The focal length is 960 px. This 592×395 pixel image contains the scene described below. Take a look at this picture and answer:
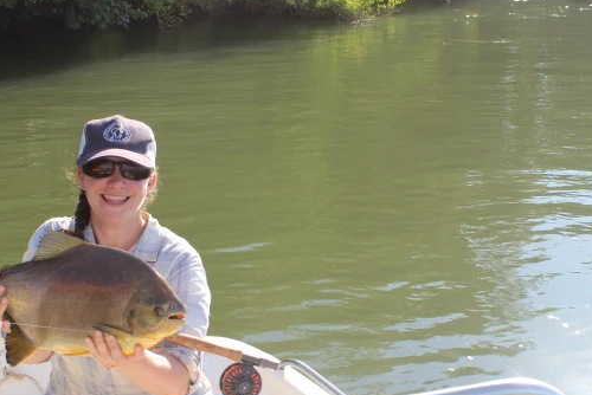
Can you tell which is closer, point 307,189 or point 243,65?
point 307,189

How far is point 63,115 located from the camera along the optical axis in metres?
14.2

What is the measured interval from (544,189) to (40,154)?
5.97 metres

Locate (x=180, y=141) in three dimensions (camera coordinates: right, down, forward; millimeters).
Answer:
(-1467, -716, 12326)

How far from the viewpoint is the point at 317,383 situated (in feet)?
13.1

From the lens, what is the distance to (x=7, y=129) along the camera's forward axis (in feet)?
43.3

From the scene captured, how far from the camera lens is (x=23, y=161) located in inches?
449

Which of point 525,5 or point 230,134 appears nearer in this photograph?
point 230,134

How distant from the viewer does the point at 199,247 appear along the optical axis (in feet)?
27.3

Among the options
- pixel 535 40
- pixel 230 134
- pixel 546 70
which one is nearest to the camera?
pixel 230 134

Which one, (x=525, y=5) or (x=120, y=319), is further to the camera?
(x=525, y=5)

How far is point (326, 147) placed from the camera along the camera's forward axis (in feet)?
39.4

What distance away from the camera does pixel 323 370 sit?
622 centimetres

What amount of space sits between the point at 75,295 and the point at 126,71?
52.7 feet

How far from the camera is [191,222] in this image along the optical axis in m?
9.04

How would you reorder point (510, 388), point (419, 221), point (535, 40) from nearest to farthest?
point (510, 388)
point (419, 221)
point (535, 40)

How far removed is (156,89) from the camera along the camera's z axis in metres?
16.1

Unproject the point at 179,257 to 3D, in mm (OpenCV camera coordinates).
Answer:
(-381, 196, 3174)

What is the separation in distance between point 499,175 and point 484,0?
925 inches

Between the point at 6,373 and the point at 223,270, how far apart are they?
11.3 feet

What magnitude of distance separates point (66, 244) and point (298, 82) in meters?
14.4

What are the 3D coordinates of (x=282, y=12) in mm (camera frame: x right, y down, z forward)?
(-387, -5299, 27575)

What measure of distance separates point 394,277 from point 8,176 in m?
5.05
